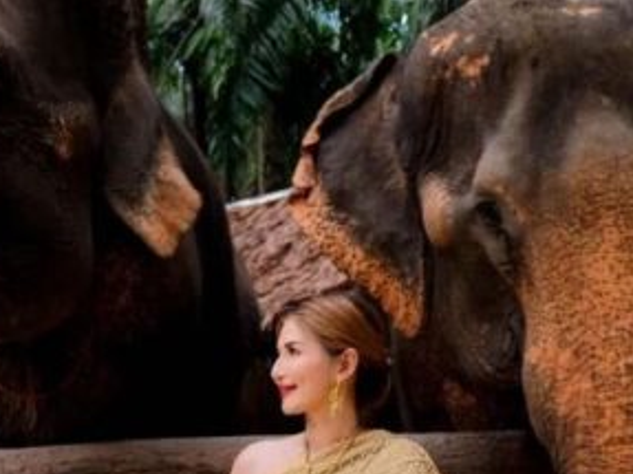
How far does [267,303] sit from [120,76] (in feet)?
7.21

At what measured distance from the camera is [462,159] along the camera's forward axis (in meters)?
4.24

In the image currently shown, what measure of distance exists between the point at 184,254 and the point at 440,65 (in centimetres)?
81

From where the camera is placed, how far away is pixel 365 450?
3079 millimetres

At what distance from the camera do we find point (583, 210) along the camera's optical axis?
370cm

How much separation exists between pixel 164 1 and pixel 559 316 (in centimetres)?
2332

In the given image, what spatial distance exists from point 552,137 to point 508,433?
671 mm

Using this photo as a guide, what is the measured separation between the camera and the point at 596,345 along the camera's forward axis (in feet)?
11.5

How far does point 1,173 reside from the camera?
12.4 feet

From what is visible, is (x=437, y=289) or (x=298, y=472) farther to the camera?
(x=437, y=289)

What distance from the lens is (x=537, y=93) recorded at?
4064 millimetres

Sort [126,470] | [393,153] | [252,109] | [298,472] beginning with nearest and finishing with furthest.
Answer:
1. [298,472]
2. [126,470]
3. [393,153]
4. [252,109]

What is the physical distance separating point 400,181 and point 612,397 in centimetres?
117

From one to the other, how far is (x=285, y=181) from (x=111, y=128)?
22798mm

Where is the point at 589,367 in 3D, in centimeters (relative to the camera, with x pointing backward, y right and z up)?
(-349, 54, -26)

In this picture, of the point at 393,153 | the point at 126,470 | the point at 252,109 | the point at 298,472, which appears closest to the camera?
the point at 298,472

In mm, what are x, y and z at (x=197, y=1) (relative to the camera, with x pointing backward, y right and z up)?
(-26492, -1809, 3584)

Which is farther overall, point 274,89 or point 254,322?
point 274,89

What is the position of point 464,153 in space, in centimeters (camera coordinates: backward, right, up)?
(-423, 36, 20)

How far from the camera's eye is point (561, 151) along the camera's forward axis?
3877mm

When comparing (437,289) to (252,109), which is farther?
(252,109)

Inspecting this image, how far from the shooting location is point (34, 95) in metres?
3.85

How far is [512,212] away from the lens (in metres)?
3.88
